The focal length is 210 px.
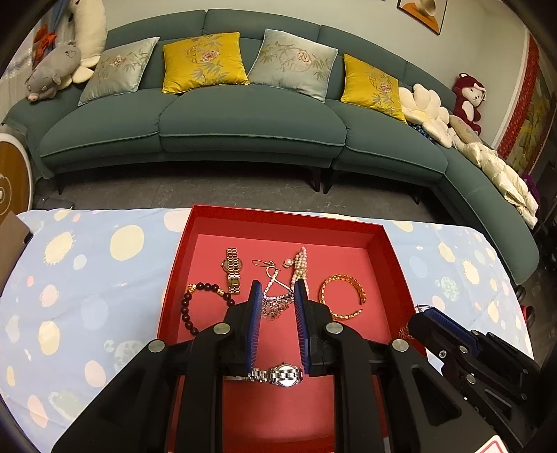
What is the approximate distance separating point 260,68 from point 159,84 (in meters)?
0.533

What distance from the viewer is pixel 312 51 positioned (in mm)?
809

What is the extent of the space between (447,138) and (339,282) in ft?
4.843

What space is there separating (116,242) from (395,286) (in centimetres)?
35.2

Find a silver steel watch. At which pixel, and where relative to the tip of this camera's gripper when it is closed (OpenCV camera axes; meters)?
[279, 375], offset (0.000, 0.091, 0.033)

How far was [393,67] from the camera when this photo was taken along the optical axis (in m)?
1.021

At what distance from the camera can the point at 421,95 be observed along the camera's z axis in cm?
101.6

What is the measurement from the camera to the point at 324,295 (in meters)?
0.235

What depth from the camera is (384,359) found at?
6.4 cm

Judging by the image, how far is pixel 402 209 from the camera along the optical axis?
109.0cm

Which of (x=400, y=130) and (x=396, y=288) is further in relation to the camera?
(x=400, y=130)

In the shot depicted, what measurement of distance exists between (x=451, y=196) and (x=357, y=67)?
89.4 centimetres

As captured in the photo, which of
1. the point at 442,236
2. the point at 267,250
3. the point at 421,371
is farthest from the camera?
the point at 442,236

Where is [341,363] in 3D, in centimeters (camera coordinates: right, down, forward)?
(2.0, 4.3, 6.1)

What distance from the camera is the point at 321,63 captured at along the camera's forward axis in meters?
0.845

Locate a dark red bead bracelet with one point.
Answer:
(195,301)

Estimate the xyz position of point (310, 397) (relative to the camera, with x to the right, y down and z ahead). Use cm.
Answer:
(2.8, 15.2, 15.8)

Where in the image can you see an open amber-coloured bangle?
(343,296)

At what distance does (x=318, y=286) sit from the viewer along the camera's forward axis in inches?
9.53

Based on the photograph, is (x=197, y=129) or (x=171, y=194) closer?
(x=197, y=129)

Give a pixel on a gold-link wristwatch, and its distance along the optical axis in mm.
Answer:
(233, 270), 225 mm

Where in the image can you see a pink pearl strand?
(300,265)

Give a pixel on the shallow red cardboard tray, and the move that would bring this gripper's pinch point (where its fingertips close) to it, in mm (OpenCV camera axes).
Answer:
[378, 240], offset (131, -26, 135)
